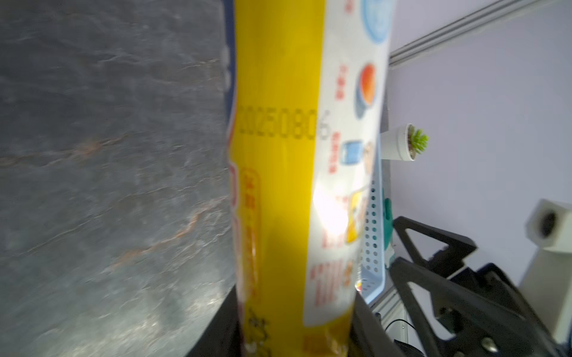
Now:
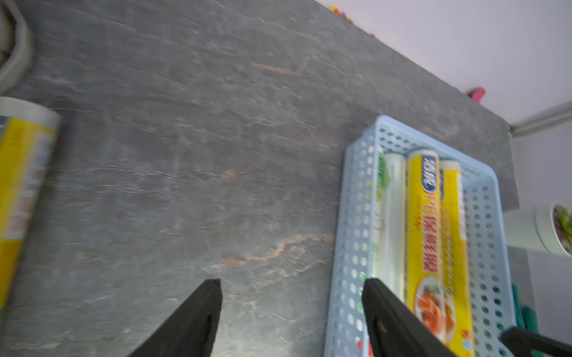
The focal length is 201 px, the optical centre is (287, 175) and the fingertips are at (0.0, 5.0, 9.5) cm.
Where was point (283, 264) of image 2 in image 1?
[200, 235]
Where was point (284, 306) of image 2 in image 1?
[209, 273]
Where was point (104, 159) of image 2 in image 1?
out of view
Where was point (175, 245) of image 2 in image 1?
[22, 270]
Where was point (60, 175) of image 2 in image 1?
out of view
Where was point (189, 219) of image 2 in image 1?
[31, 228]
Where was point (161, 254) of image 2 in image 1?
[0, 290]
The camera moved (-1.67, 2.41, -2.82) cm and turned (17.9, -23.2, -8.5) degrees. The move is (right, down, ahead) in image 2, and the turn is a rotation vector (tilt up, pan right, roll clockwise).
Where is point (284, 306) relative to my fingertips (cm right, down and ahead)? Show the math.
Match in image 1: (209, 273)
Lens distortion: small
With the camera's turn undone = (209, 273) rotated by (-17.9, 23.2, 8.5) degrees = (267, 344)
Parallax in y = 344 − 306 = 38 px
Pixels from centre = 344 − 175 = 169 px
Depth = (focal length × move down − pixels from centre × move ahead) ÷ parallax = (201 × 2.41 − 169 × (-2.82)) ÷ 38 = (484.41 − (-476.58)) ÷ 38 = 960.99 ÷ 38 = 25.3 cm
Right of the camera ≈ -0.4 cm
Down from the camera ≈ 15.5 cm
From the fingertips = (right, down, depth) − fingertips = (-0.4, 15.5, 25.3) − (0.0, 5.0, 9.5) = (-0.4, 10.5, 15.8) cm
If I closed now, would that point be between the fingertips? no
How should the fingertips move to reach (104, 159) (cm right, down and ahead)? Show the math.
Match in image 1: out of view, so can't triangulate
Estimated depth ≈ 21.9 cm
Right of the camera = (x − centre x) × depth ÷ focal length = (104 − 287) × 21.9 ÷ 201 = -19.9 cm
Down from the camera = (y − centre y) × depth ÷ focal length = (159 − 175) × 21.9 ÷ 201 = -1.7 cm
From the fingertips = (right, down, depth) − fingertips = (-19.9, -1.7, 21.9) − (0.0, 5.0, 9.5) = (-19.9, -6.7, 12.4) cm
If I closed now, would that point be between the fingertips? no
